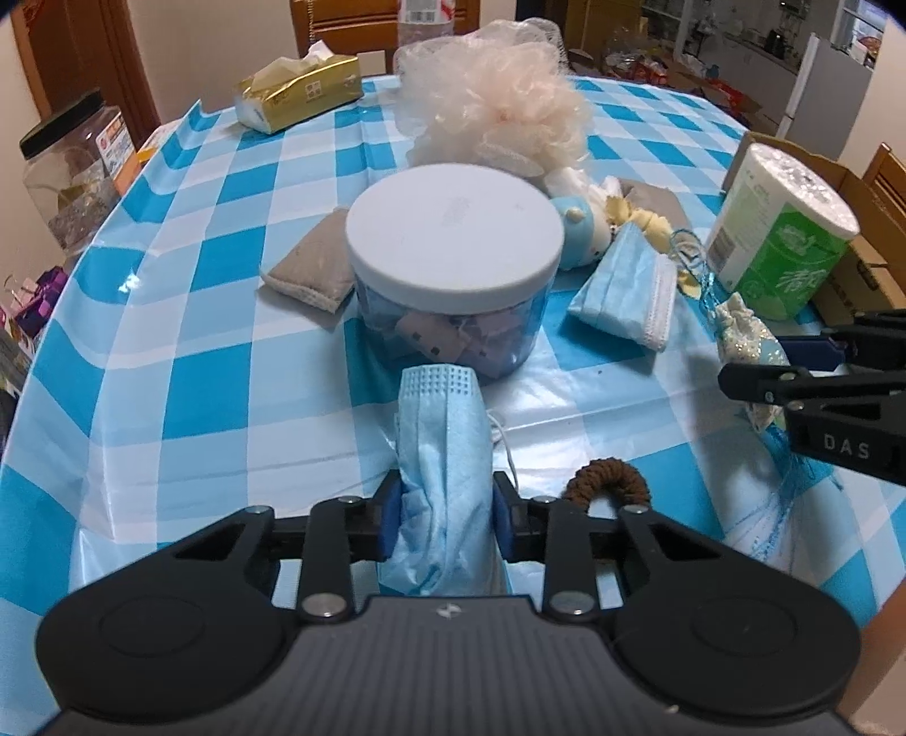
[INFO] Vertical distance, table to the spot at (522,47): 11.5 cm
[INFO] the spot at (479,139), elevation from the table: 6.0 cm
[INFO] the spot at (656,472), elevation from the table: 0.0 cm
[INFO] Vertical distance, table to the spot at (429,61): 10.6 cm
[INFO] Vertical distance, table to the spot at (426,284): 6.9 cm
